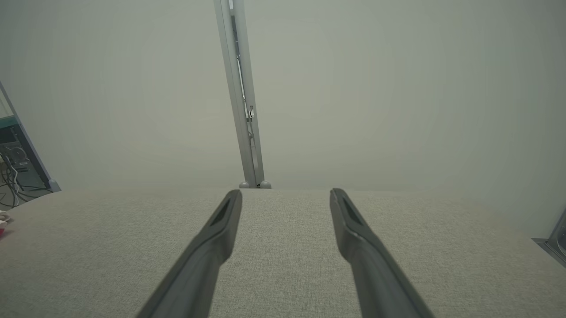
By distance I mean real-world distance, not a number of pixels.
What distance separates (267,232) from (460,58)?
0.62 m

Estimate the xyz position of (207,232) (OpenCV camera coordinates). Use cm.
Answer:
(-2.8, 2.1, 8.0)

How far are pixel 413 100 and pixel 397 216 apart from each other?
387 mm

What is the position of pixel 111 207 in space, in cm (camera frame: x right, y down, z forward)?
(-34.4, 6.4, 42.7)

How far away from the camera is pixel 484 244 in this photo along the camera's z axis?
0.930 feet

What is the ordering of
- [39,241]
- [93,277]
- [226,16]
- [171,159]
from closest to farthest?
1. [93,277]
2. [39,241]
3. [226,16]
4. [171,159]

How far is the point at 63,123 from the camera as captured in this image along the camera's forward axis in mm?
803

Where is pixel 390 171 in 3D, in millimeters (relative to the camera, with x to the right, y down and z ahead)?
(329, -11, 667)

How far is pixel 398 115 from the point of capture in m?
0.60

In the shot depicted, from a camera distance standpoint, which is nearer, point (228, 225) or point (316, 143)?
point (228, 225)

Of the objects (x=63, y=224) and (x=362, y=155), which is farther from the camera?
(x=362, y=155)

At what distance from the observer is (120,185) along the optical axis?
0.89 m

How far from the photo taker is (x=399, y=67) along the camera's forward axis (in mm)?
554

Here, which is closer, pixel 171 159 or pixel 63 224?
pixel 63 224

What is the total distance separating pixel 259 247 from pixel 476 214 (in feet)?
1.18

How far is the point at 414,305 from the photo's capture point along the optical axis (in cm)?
5.4

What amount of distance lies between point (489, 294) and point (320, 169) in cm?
52.6

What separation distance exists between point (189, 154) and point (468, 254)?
2.542 ft

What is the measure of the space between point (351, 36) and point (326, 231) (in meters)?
0.50

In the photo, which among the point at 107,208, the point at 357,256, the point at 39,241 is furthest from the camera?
the point at 107,208

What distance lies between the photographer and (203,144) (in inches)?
29.21

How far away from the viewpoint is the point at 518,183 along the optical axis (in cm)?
60.2

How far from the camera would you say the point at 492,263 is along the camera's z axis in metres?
0.25
